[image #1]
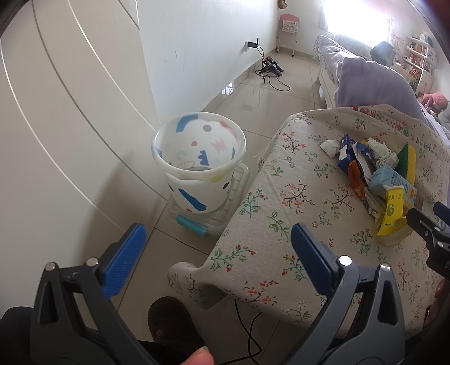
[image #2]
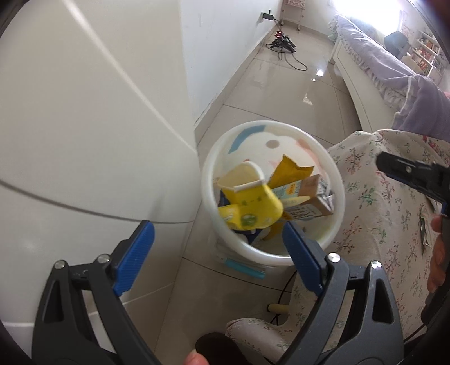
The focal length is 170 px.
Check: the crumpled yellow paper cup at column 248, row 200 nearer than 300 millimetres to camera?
Yes
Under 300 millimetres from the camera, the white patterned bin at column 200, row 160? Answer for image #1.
No
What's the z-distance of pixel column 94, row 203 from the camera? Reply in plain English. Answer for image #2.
The z-distance from the camera to pixel column 94, row 203 is 94 millimetres.
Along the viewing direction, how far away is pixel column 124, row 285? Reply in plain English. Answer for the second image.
Measured from the camera, pixel column 124, row 285 is 62 millimetres away.
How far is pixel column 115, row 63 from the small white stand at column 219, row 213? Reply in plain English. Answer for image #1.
The segment joining pixel column 115, row 63 and the small white stand at column 219, row 213 has a length of 413 millimetres.
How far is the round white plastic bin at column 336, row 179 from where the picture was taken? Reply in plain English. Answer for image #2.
From the lens, the round white plastic bin at column 336, row 179 is about 198 millimetres away.
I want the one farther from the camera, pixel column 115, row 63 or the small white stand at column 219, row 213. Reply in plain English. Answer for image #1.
Given pixel column 115, row 63 and the small white stand at column 219, row 213, the farther one from the lens is the small white stand at column 219, row 213.
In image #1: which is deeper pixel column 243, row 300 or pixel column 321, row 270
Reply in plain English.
Of pixel column 243, row 300 and pixel column 321, row 270, the more distant from the viewpoint is pixel column 243, row 300.
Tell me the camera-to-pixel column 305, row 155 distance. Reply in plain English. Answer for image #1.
The range from the camera to pixel column 305, row 155 is 286 millimetres.
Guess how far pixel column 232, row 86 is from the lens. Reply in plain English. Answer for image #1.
The z-distance from the camera to pixel column 232, row 86 is 1068 millimetres.
